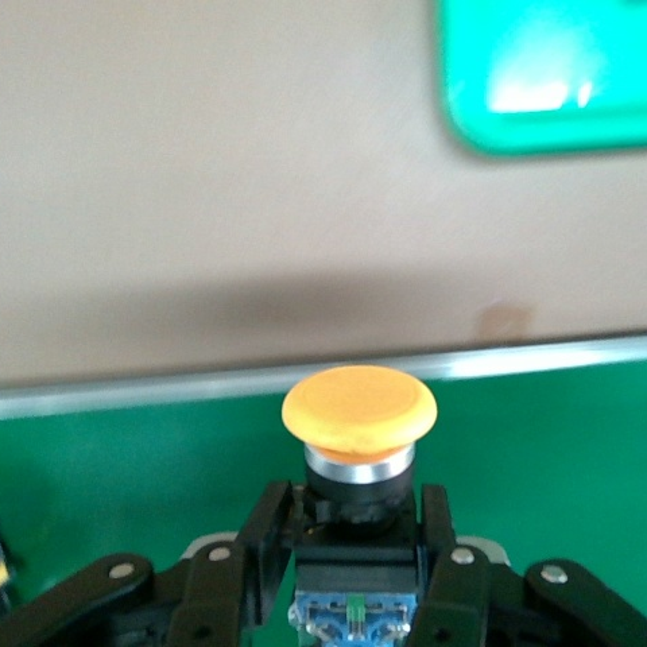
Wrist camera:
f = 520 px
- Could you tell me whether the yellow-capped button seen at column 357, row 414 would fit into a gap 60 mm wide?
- yep
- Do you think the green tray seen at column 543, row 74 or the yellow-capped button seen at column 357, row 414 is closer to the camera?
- the yellow-capped button
